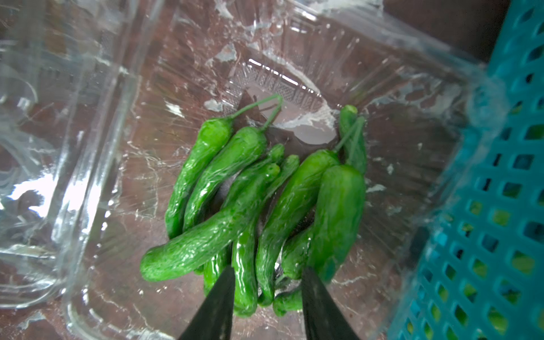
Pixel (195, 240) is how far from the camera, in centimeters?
Around 10.6 centimeters.

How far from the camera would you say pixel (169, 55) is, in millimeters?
Around 127 millimeters.

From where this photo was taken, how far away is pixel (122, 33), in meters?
Around 0.129 meters.

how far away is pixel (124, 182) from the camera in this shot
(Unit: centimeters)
Around 14.2 centimeters.

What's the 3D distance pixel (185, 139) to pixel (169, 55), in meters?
Around 0.053 meters.

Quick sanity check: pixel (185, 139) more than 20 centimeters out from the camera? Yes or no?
No.

